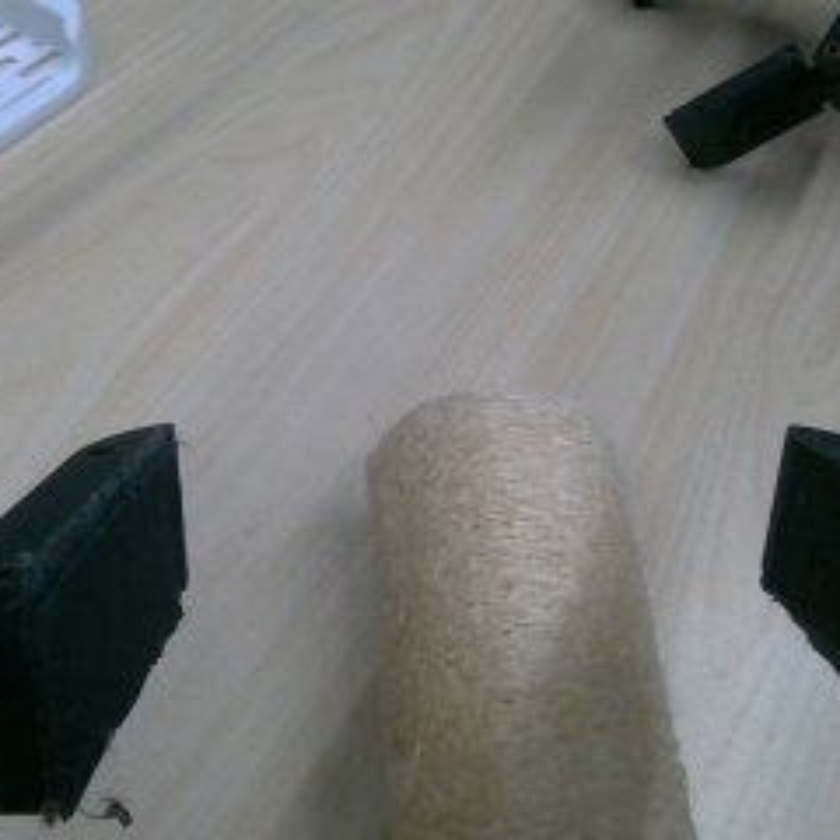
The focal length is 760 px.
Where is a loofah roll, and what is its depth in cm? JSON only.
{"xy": [526, 698], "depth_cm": 10.9}
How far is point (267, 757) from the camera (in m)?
0.146
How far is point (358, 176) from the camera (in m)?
0.234
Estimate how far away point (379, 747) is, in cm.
14.9
